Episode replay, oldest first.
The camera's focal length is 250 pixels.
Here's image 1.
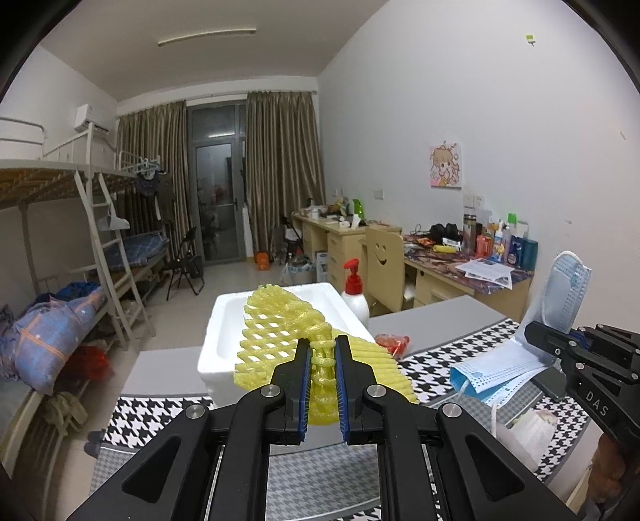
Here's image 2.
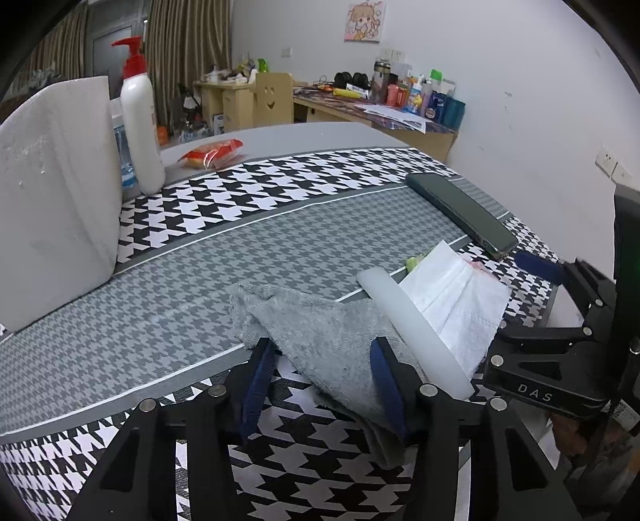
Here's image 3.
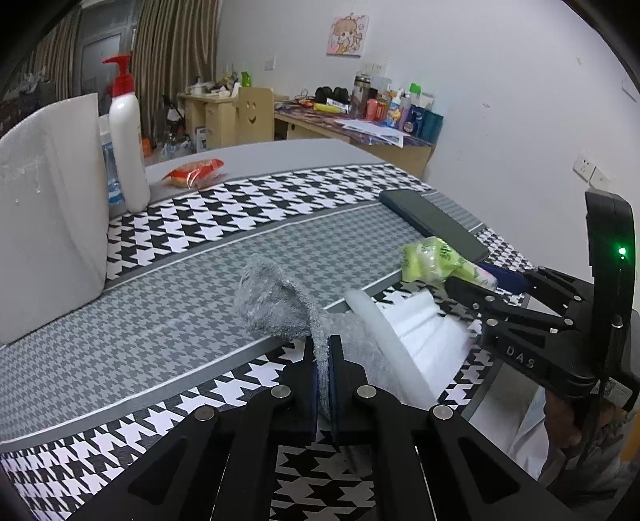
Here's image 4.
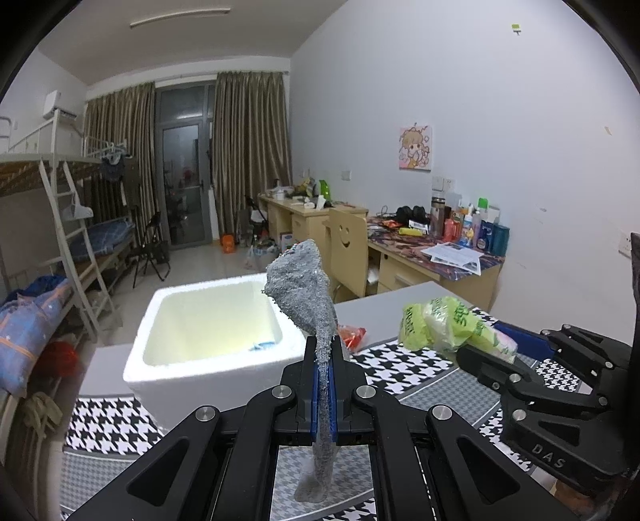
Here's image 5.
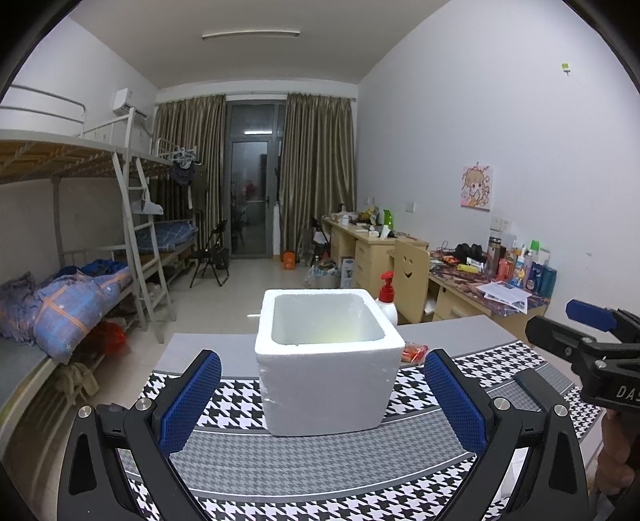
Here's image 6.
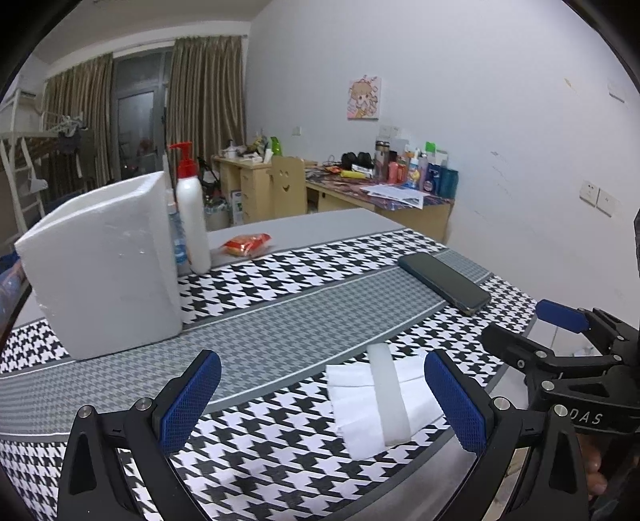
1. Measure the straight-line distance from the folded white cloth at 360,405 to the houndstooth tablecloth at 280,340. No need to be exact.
11 centimeters
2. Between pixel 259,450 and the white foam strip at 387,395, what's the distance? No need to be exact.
11 centimeters
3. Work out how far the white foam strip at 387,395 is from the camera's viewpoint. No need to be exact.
19 centimeters
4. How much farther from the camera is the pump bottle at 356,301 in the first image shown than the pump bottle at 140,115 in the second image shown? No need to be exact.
21 centimeters
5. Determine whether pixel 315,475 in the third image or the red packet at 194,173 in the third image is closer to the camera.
pixel 315,475 in the third image
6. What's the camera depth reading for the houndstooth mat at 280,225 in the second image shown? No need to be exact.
21 centimeters
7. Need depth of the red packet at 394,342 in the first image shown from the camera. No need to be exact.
45 centimeters
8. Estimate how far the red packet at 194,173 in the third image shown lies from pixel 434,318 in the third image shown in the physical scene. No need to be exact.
32 centimeters
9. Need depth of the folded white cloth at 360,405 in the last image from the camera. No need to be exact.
18 centimeters
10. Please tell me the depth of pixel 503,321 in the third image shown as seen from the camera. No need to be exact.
12 centimeters
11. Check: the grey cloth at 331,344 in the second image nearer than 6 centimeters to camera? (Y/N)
N
